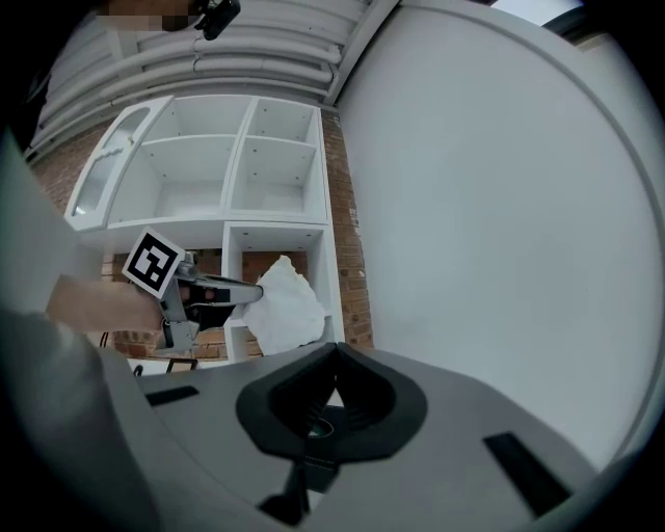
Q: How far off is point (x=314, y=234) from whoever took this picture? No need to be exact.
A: roughly 48 centimetres
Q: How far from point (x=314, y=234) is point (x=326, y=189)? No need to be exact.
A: roughly 15 centimetres
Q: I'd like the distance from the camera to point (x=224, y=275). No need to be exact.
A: roughly 32 centimetres
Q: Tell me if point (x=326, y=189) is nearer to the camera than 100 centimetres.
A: yes
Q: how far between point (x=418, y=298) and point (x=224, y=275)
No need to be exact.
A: roughly 61 centimetres
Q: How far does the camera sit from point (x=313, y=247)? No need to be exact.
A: roughly 54 centimetres
